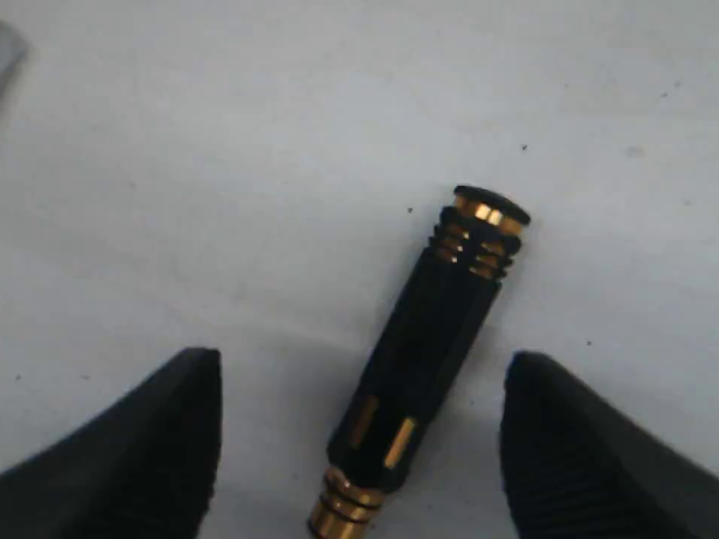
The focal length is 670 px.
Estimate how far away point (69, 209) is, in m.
0.167
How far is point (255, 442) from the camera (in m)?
0.159
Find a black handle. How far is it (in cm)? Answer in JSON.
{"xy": [428, 337], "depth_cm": 13.8}
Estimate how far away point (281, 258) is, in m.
0.158
